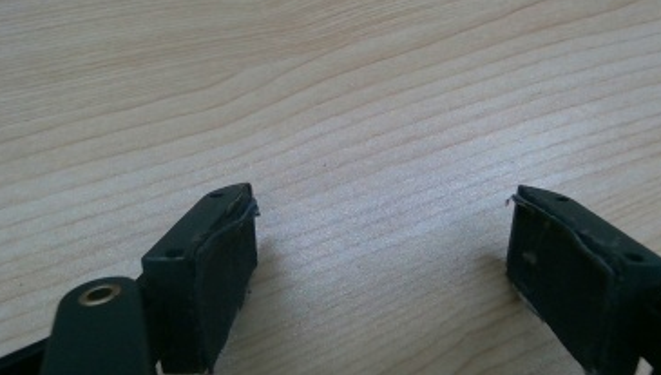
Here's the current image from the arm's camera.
Input: Is the spot at pixel (535, 223) in excess of 19 centimetres from the lens? Answer yes or no.
Output: no
Input: Is the spot at pixel (433, 240) in excess of 30 centimetres from the lens? Answer yes or no.
Output: no
Input: Is the spot at pixel (326, 307) in excess of 6 centimetres from the lens? Answer yes or no.
Output: yes
Input: Is the spot at pixel (352, 180) in excess of 30 centimetres from the lens? Answer yes or no.
Output: no
Input: Is the spot at pixel (310, 125) in excess of 6 centimetres from the lens? Answer yes or no.
Output: yes
